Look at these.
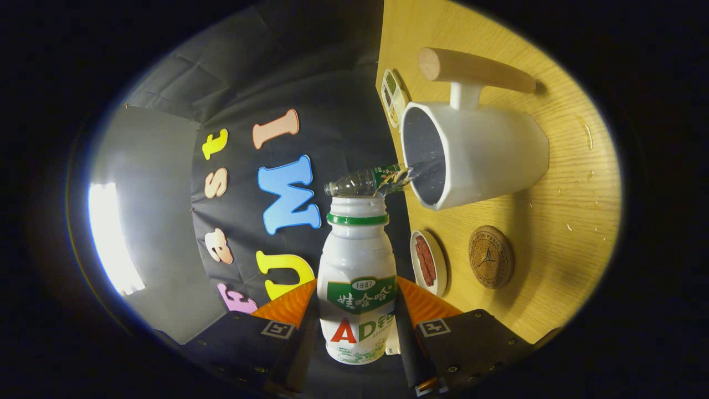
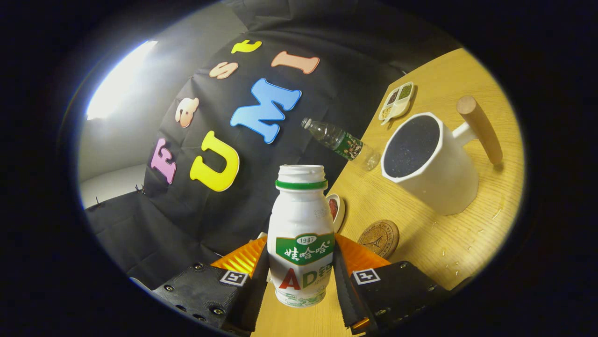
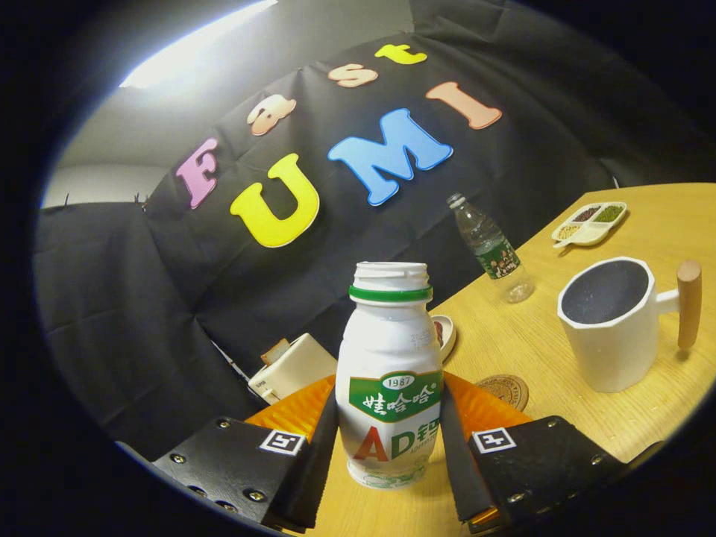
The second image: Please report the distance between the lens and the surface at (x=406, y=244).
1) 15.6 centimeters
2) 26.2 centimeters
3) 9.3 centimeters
1
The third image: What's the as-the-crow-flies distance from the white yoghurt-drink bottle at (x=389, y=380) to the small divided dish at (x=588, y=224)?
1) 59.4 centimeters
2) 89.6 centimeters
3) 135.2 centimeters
1
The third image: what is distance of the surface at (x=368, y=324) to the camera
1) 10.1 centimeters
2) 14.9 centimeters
1
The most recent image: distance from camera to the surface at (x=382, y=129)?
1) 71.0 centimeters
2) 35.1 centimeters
1
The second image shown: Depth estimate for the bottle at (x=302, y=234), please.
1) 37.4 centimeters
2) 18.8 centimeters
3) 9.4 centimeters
3
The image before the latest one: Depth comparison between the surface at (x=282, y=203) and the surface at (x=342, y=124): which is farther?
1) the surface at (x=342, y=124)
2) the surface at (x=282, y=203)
1
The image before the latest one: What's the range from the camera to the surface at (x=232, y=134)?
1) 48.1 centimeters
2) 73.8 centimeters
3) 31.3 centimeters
2
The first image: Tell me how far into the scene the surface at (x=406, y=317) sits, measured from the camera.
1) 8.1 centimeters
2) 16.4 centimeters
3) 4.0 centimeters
1
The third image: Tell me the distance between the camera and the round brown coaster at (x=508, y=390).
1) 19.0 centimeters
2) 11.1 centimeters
1
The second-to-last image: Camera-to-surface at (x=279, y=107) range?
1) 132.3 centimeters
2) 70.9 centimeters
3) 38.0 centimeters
2
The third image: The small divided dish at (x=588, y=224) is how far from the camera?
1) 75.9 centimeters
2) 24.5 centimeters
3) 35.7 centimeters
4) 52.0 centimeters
3
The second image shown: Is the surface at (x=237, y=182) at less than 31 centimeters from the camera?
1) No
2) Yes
1
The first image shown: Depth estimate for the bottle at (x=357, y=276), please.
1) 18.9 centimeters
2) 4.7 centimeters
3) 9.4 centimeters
3
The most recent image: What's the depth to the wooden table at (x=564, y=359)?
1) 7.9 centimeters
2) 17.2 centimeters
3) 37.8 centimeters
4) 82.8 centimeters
2
